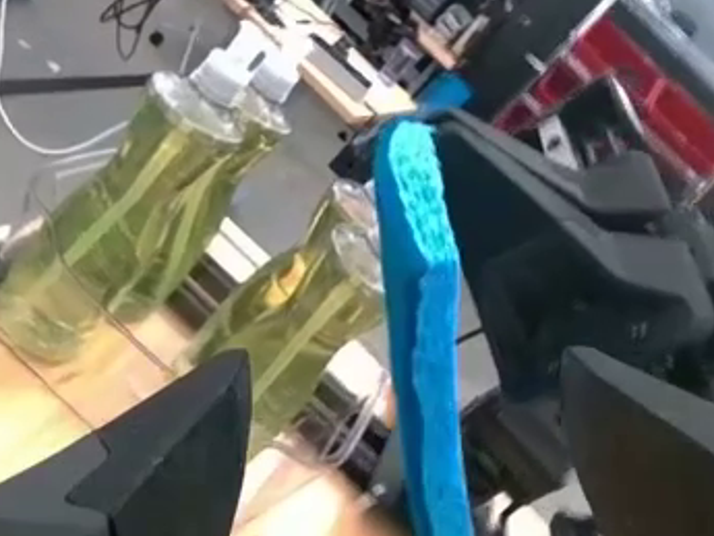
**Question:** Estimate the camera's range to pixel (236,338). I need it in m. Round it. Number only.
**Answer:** 0.42

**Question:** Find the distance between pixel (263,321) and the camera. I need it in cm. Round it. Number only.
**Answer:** 41

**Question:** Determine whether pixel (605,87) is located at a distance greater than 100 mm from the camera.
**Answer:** yes

